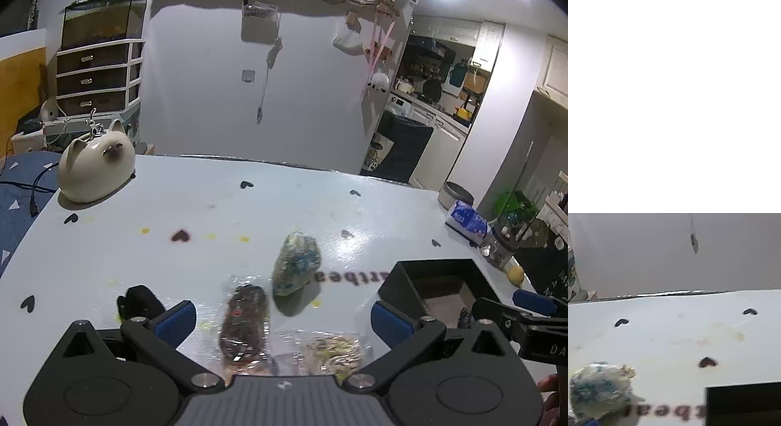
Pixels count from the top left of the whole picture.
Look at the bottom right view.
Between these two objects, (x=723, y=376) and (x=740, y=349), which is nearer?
(x=723, y=376)

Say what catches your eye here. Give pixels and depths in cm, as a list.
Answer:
- black open box (760, 418): 33.0 cm

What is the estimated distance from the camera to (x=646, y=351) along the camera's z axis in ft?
1.714

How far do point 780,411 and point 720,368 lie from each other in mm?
142

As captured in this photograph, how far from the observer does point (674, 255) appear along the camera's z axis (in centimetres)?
128.8

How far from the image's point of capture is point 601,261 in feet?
4.436

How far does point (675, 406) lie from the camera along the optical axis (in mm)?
397

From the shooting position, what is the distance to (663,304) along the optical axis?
0.666 m

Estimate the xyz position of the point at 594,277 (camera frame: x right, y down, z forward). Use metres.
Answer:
(-0.379, -0.200, 1.395)

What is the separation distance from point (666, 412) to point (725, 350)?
6.18 inches

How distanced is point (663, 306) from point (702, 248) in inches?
26.46

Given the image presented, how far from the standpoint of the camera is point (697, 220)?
1202mm

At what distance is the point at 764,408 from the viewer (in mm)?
326

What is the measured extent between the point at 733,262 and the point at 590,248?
647 millimetres

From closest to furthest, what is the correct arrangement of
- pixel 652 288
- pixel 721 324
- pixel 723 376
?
pixel 723 376
pixel 721 324
pixel 652 288

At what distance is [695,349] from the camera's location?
505mm

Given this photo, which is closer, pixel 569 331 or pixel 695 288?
pixel 569 331

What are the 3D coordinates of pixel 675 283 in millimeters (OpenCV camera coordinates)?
(5, -161, 1346)
